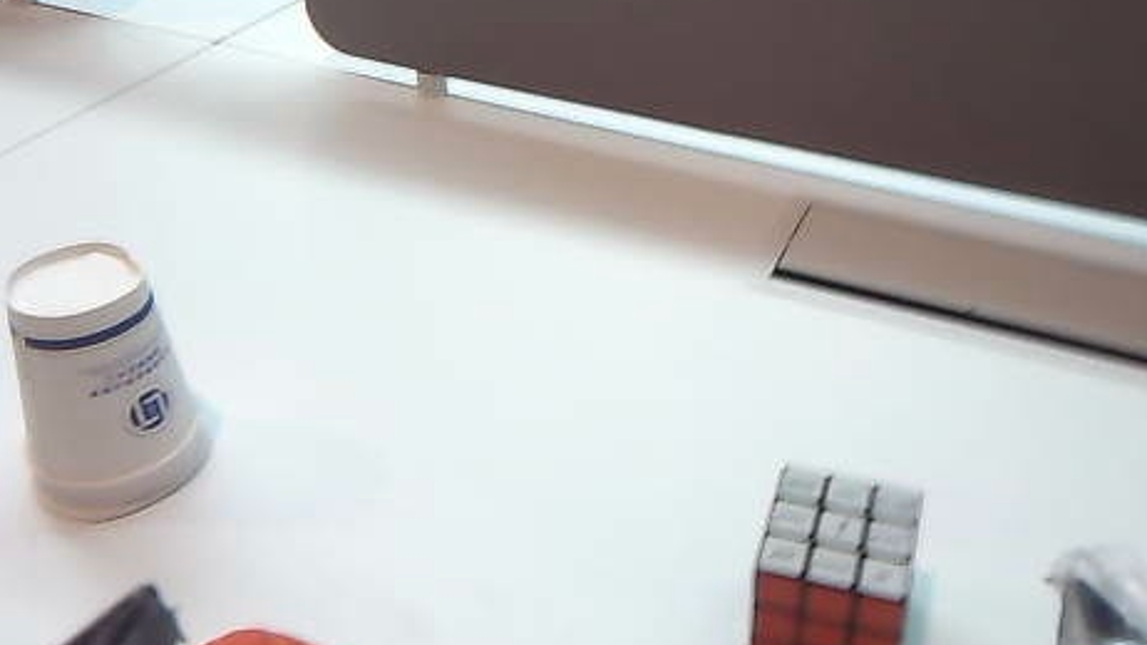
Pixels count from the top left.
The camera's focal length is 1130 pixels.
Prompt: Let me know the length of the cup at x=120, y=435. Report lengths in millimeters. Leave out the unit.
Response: 120

